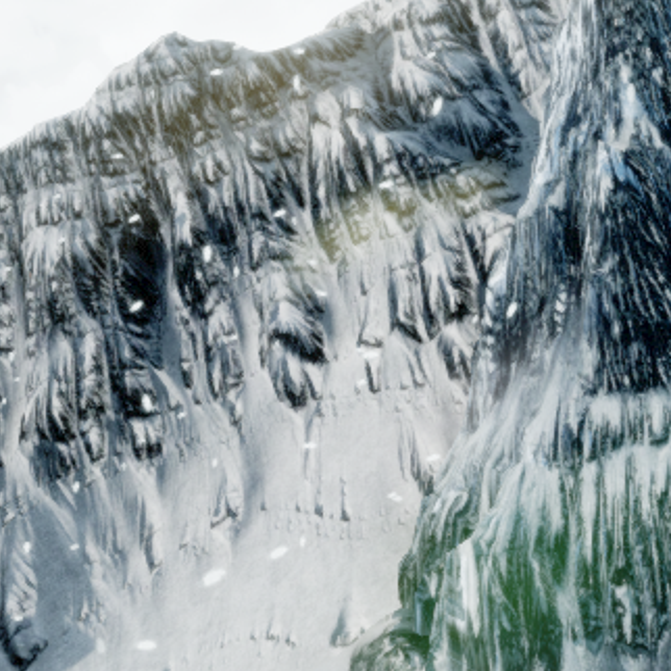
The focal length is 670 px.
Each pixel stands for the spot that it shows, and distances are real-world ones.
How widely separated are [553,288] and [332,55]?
5553mm

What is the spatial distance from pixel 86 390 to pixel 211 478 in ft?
5.38

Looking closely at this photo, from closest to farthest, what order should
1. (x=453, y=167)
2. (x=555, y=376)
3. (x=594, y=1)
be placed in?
(x=555, y=376), (x=594, y=1), (x=453, y=167)

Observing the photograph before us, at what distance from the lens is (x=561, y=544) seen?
3648 mm

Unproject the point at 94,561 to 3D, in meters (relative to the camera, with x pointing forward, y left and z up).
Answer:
(6.36, 2.15, -2.03)

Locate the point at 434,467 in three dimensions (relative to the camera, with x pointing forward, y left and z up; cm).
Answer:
(569, -86, -112)

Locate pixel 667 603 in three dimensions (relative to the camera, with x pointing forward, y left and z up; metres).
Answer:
(3.18, -1.63, -1.31)

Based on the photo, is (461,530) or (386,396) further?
(386,396)

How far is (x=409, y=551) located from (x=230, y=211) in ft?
14.3

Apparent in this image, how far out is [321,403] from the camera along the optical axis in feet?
21.7

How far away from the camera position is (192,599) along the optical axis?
19.1 ft

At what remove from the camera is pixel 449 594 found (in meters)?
3.84

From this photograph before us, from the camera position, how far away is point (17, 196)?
826 centimetres

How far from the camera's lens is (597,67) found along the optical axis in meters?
5.20

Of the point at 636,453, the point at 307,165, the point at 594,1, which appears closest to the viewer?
the point at 636,453

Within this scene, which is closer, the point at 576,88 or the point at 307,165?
the point at 576,88

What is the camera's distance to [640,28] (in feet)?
16.1

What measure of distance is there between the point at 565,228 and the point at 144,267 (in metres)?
4.77

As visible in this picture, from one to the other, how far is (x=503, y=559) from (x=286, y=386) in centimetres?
353

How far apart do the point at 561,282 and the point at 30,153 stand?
21.9 ft

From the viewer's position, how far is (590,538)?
3566mm

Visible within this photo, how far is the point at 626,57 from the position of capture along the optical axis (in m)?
4.91
